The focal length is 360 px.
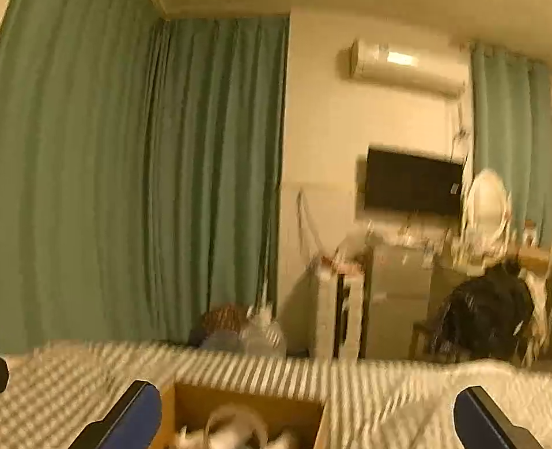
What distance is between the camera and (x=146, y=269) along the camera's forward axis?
2249 millimetres

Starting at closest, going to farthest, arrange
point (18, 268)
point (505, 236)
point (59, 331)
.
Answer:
point (18, 268) < point (59, 331) < point (505, 236)

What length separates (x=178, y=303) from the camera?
234.6 centimetres

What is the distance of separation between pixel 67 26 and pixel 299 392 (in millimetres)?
1504

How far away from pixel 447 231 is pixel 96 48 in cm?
239.1

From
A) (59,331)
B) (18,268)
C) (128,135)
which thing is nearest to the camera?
(18,268)

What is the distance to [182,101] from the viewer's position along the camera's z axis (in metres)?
2.317

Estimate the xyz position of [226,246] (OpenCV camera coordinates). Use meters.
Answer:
(-0.332, 0.141, 2.384)

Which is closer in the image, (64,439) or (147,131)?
(64,439)

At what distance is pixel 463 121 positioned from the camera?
2309mm

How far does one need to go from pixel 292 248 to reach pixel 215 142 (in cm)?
89.0

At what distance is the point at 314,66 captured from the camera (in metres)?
2.329

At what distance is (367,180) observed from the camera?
2.263 m

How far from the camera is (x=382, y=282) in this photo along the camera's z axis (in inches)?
75.98

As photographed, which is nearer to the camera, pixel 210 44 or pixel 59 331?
pixel 59 331

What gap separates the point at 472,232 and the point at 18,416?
2.518 m

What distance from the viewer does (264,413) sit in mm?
408

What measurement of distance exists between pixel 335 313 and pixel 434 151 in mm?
1346

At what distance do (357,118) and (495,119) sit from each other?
109.2cm

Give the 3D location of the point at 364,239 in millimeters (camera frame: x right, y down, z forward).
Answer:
(563, 88, 2227)

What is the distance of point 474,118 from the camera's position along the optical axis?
2.301 meters

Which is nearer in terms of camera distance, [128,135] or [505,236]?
[128,135]

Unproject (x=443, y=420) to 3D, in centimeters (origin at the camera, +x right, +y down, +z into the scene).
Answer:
(23.2, 26.6, 39.9)
